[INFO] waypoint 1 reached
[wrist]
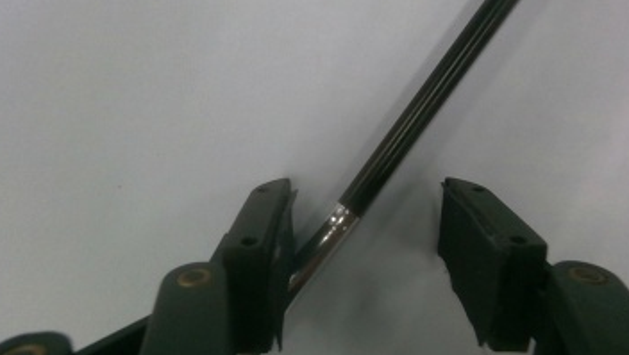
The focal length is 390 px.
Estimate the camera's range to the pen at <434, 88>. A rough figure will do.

~4in.

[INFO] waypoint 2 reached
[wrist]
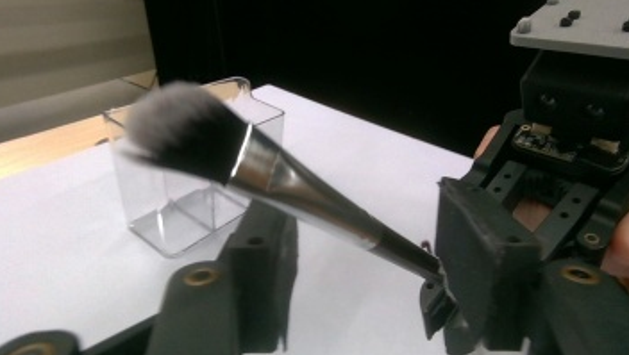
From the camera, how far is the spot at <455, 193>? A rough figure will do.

~4in.

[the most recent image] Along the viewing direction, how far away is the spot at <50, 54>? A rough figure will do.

~53in.

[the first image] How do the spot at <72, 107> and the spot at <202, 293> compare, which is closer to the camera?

The spot at <202, 293>.

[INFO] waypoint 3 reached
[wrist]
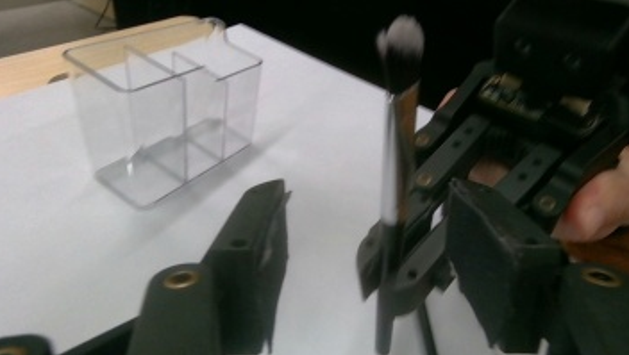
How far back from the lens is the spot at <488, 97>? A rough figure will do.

~6in.

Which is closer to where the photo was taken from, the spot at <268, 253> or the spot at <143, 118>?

The spot at <268, 253>.

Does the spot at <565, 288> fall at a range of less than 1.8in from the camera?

No.

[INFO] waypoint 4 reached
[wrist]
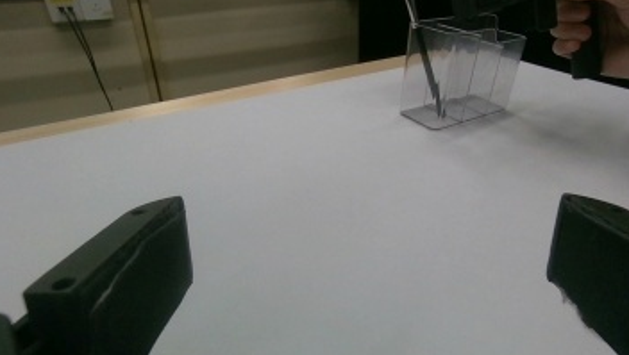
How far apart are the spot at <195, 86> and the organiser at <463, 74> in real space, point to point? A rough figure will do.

~53in.

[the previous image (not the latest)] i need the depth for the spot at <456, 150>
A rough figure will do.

~6in.

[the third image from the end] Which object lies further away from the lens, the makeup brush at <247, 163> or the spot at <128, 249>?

The spot at <128, 249>.

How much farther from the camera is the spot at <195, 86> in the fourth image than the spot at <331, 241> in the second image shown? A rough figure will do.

48in.

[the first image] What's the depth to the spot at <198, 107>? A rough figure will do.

~4in.

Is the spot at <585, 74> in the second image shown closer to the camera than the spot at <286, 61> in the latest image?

Yes.

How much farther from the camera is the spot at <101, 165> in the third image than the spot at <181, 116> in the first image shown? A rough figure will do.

7in.

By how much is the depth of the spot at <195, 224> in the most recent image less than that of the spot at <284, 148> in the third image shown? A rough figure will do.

4in.

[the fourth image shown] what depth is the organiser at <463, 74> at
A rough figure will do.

~15in.

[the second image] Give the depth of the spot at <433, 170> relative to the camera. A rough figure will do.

~18in.

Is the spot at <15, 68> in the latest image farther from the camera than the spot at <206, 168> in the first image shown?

Yes.

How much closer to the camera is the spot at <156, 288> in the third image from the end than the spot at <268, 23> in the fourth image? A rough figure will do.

52in.

